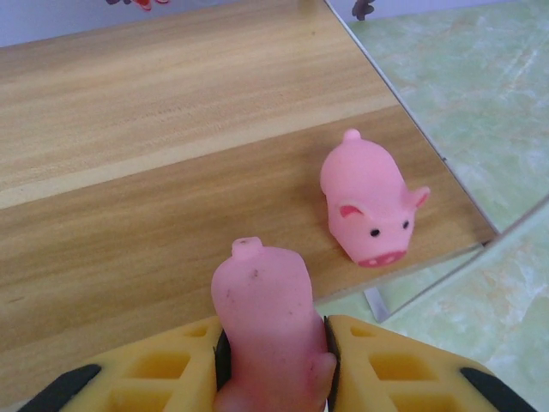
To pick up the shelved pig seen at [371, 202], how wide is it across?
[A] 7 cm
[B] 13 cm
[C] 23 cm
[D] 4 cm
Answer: D
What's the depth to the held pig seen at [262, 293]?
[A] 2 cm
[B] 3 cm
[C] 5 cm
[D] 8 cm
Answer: D
